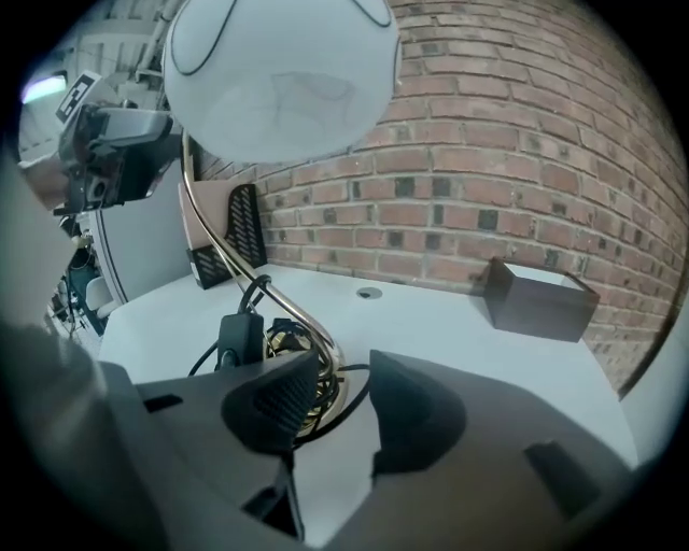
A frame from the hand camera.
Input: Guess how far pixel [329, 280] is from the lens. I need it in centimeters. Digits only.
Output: 44
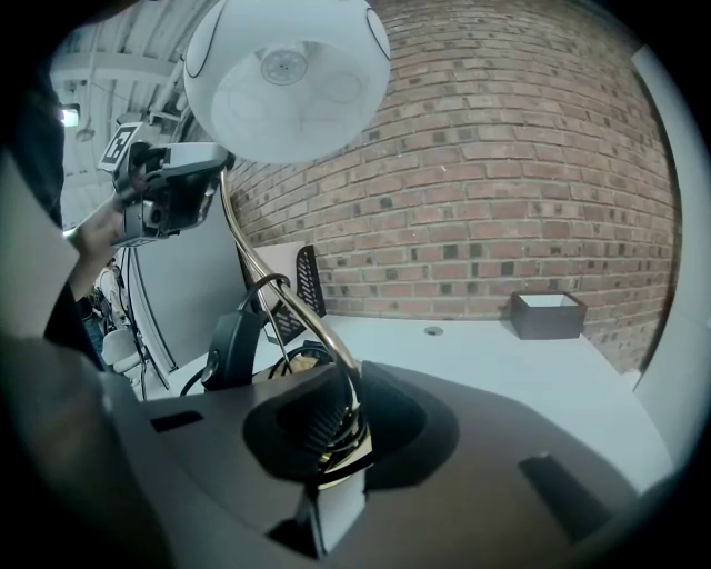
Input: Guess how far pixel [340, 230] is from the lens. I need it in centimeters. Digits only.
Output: 60
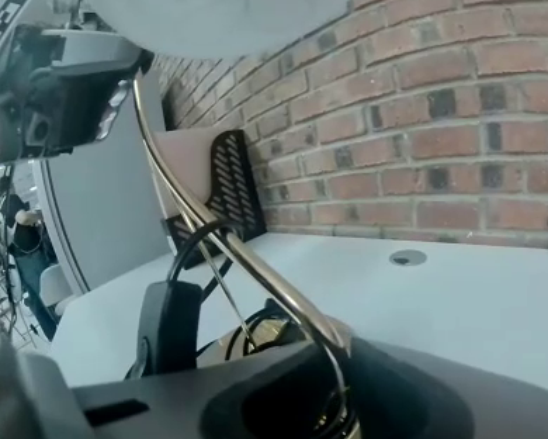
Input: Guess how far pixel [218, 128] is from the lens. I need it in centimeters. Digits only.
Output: 58
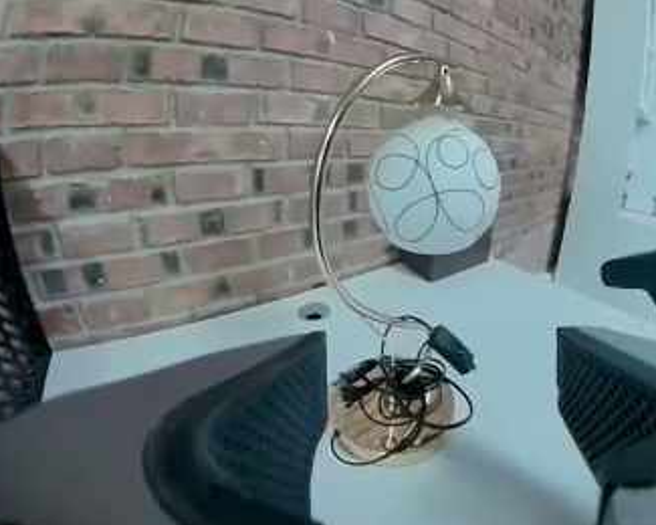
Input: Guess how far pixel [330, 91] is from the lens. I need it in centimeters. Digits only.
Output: 50
